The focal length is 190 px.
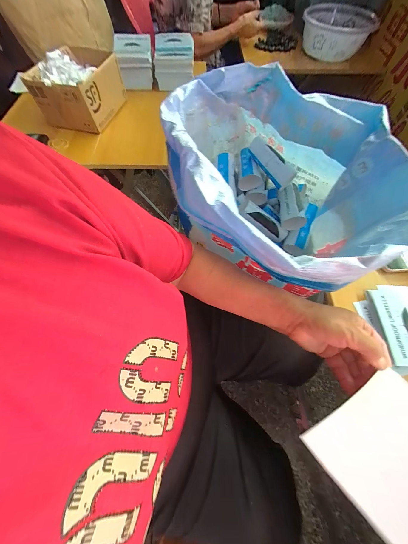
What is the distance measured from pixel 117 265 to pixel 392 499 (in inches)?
14.38

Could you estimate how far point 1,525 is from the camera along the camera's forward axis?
96 mm

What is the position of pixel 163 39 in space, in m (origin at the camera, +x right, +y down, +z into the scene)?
(-0.146, -0.846, 0.691)

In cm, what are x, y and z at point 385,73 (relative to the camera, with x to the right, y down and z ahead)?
(82.6, -90.3, 86.4)

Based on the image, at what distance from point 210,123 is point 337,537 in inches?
49.07

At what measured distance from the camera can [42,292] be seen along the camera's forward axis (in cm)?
11.3

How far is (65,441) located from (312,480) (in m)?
0.91

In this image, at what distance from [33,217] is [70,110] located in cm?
57.6

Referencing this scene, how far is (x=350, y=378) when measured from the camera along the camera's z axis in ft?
0.72

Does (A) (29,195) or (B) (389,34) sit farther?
(B) (389,34)

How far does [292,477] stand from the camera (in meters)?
0.36

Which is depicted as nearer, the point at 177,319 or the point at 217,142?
the point at 177,319

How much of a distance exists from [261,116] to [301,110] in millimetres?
88

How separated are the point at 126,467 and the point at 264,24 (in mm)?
1613

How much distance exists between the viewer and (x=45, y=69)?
1.540ft

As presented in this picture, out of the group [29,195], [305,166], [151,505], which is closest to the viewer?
[29,195]

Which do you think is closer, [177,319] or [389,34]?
[177,319]

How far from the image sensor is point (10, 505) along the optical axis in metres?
0.10

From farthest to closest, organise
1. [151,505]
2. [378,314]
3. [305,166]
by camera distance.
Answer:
[305,166] → [378,314] → [151,505]

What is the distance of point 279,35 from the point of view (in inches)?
38.59

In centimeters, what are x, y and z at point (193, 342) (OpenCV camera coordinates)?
(-2.2, 15.0, 40.4)

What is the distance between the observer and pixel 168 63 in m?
0.59

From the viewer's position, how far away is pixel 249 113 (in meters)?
0.40
